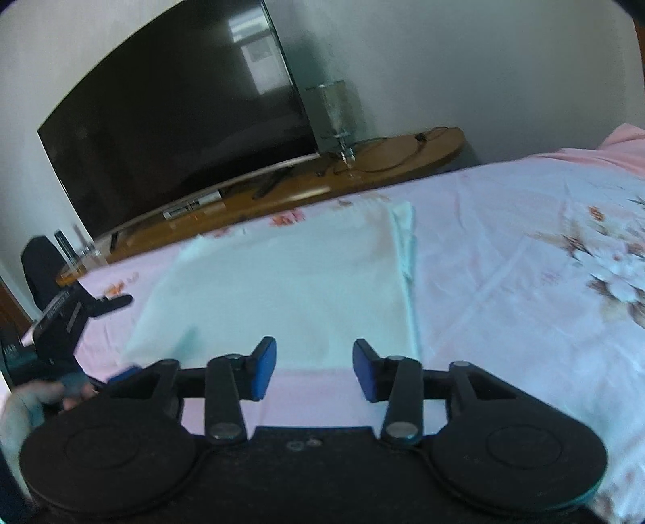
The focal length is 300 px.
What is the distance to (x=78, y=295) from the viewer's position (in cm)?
23.7

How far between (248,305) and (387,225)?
199mm

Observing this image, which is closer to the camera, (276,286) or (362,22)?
(276,286)

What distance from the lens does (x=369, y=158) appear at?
906 mm

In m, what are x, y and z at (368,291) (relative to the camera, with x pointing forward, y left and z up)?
(0.296, -0.052, -0.016)

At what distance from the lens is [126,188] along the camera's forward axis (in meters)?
1.016

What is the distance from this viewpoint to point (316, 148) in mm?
886

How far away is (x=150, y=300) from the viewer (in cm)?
42.2

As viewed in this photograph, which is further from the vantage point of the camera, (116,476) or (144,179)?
(144,179)

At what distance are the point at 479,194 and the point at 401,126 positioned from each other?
31.36 inches

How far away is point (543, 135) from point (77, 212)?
2136 millimetres

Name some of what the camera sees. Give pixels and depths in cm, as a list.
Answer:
- bed [504, 250]: 27.7 cm
- pale mint garment [281, 282]: 35.3 cm
- television [173, 133]: 87.4 cm

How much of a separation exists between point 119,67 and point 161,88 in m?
0.221

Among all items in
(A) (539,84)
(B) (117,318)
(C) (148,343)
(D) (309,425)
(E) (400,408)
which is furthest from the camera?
(A) (539,84)

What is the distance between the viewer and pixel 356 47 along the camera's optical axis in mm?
860

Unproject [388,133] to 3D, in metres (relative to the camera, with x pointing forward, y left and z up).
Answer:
(1.053, -0.279, 0.543)

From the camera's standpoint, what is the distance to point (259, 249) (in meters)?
0.438

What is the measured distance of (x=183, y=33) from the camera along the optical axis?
0.651m
